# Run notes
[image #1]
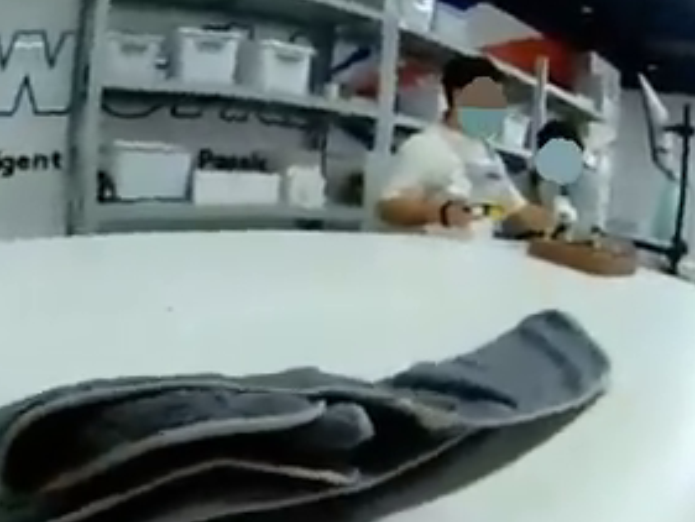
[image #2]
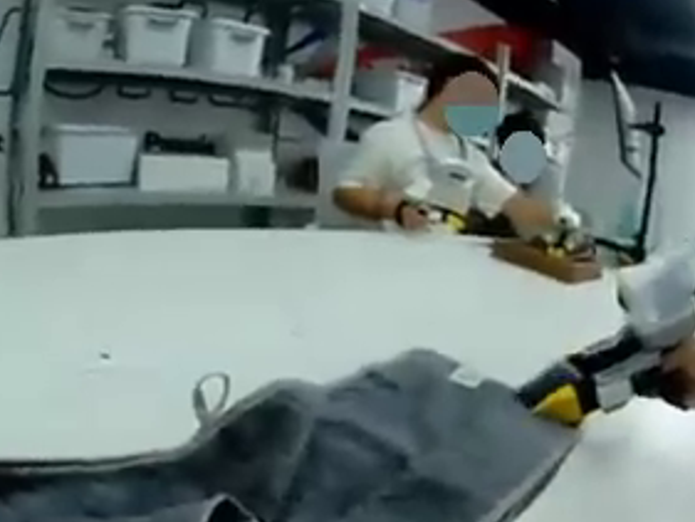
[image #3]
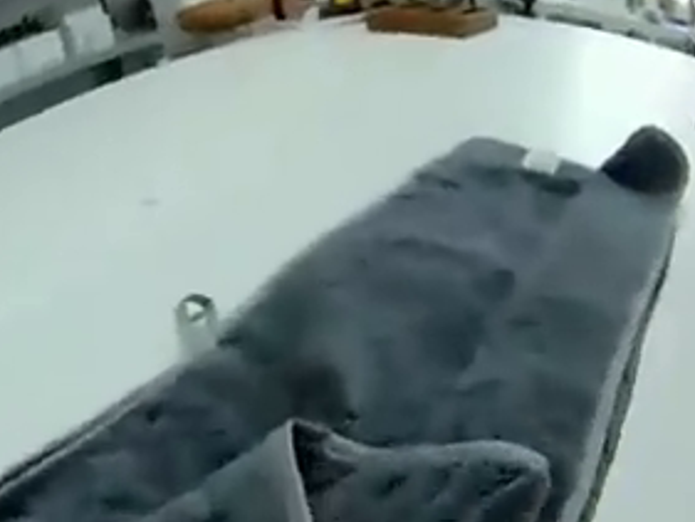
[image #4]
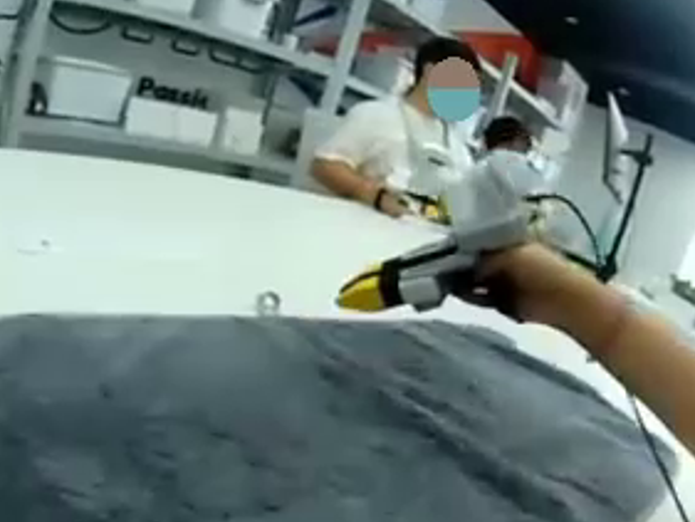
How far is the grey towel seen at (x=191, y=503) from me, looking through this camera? about 0.21 meters
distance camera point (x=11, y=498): about 0.16 meters
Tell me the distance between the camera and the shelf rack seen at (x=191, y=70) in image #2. about 2.06 meters
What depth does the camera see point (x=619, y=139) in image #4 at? about 1.97 meters
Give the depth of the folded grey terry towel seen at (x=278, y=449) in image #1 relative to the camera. about 0.20 meters
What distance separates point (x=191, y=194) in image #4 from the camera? about 0.90 meters
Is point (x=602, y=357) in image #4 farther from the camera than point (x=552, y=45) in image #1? no
